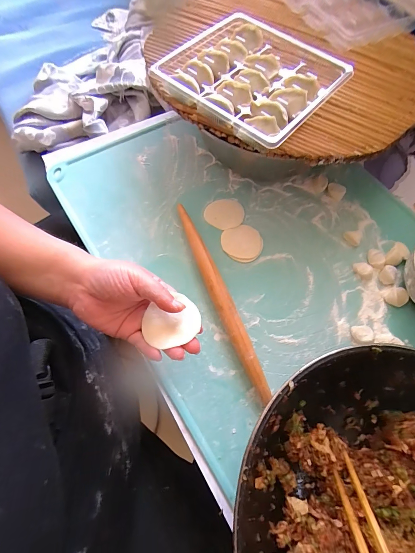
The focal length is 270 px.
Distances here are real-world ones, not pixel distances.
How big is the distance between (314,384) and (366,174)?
40.3cm

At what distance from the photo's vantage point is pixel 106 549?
0.265 meters

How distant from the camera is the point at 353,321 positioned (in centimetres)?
38.8

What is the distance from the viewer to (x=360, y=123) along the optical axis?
378mm

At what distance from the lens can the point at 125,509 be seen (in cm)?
29.0

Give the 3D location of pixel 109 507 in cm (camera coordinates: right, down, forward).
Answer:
(-9.7, 22.9, 27.2)

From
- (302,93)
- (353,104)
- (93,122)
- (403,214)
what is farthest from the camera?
(93,122)

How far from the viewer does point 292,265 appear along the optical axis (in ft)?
1.383

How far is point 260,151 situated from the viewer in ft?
1.183

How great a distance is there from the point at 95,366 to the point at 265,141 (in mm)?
325

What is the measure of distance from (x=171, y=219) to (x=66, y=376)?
0.268 metres

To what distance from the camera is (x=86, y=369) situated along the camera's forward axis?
30.3 cm

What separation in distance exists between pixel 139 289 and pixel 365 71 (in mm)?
495

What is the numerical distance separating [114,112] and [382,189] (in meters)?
0.629

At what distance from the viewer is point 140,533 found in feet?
0.991

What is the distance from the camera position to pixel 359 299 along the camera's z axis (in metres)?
0.404

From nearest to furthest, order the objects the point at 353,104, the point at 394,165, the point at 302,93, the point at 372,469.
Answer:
the point at 372,469, the point at 302,93, the point at 353,104, the point at 394,165

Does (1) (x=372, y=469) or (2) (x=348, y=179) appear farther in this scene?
(2) (x=348, y=179)

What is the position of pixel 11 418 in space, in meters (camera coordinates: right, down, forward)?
(-0.127, 0.092, 0.178)

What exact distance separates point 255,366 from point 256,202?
0.269 metres

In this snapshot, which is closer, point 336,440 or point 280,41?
point 336,440

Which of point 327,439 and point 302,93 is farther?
point 302,93

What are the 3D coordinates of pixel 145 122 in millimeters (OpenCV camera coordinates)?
(-120, -296, 529)
